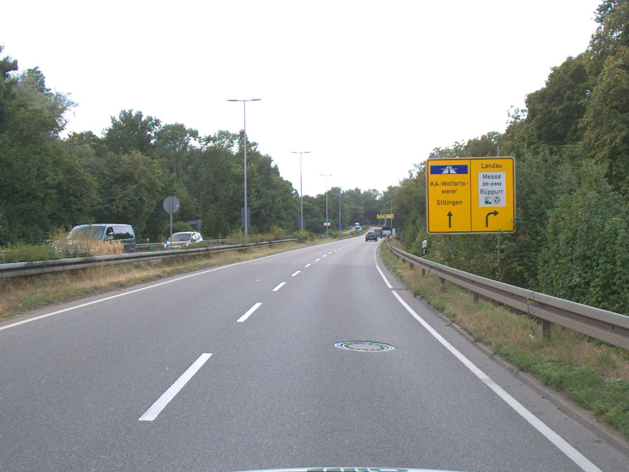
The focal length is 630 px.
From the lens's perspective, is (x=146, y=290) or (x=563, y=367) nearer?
(x=563, y=367)

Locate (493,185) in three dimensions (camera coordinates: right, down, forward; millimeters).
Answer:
(5580, -1510, 19701)

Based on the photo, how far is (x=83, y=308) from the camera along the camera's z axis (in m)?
12.7

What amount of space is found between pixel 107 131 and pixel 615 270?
215 feet

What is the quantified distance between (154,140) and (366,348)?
220 ft

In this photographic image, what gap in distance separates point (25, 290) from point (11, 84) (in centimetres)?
3436

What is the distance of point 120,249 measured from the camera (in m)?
22.3

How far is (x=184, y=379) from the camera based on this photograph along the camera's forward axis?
6.72 metres

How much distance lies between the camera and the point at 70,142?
231ft

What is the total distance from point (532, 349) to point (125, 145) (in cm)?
6791

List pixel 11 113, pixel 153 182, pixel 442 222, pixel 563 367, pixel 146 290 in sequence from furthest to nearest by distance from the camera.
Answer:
1. pixel 153 182
2. pixel 11 113
3. pixel 442 222
4. pixel 146 290
5. pixel 563 367

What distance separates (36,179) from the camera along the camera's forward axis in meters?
50.7

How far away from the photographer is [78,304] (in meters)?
13.3

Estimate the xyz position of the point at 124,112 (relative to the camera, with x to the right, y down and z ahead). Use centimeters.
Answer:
(-2164, -1343, 7266)

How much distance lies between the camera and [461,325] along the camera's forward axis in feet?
34.9

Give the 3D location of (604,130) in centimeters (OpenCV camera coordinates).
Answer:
(1031, -356, 2238)

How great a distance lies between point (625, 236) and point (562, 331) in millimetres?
7508

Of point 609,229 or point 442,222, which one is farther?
point 442,222

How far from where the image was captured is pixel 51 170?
48823 mm

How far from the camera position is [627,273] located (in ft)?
43.6

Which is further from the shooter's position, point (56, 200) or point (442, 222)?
point (56, 200)

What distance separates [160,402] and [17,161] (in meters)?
48.4

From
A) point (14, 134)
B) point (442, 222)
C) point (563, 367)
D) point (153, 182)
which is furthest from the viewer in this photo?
point (153, 182)
